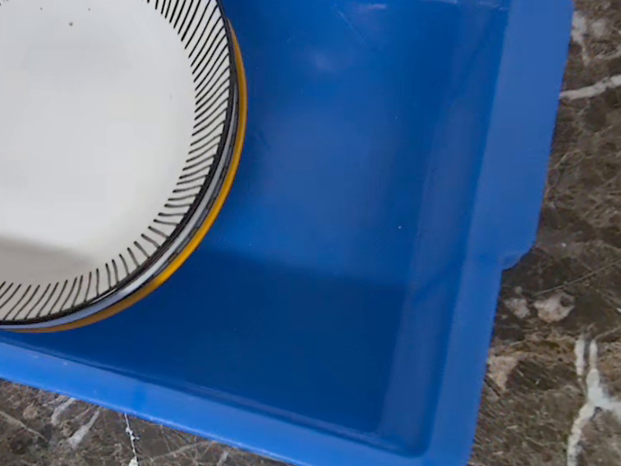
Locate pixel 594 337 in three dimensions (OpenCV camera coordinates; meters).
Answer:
(0.125, 0.048, 0.286)

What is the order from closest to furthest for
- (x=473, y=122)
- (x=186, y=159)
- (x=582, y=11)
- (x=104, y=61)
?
1. (x=473, y=122)
2. (x=186, y=159)
3. (x=104, y=61)
4. (x=582, y=11)

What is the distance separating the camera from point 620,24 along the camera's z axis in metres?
0.331

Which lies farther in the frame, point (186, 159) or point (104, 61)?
point (104, 61)

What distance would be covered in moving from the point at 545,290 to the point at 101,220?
8.52 inches

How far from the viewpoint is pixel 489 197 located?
20.2cm

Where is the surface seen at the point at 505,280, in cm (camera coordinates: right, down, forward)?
(8.9, 2.4, 29.4)

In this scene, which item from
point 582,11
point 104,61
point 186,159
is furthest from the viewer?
point 582,11

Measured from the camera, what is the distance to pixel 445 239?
0.761 feet

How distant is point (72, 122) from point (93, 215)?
0.175 feet

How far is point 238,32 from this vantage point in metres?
0.329

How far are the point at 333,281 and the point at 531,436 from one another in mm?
111

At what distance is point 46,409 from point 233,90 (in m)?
0.184

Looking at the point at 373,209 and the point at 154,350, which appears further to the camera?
the point at 373,209

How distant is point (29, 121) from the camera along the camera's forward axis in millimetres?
289

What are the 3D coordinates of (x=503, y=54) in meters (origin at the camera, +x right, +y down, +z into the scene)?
(0.061, -0.054, 0.216)

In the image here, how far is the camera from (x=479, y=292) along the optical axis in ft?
0.631

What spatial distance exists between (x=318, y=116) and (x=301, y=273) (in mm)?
80

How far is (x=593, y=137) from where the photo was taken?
0.314 metres

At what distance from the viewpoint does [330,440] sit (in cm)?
17.9

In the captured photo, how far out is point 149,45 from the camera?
292 mm

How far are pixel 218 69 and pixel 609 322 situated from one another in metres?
0.210

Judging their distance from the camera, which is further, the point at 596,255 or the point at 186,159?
the point at 596,255
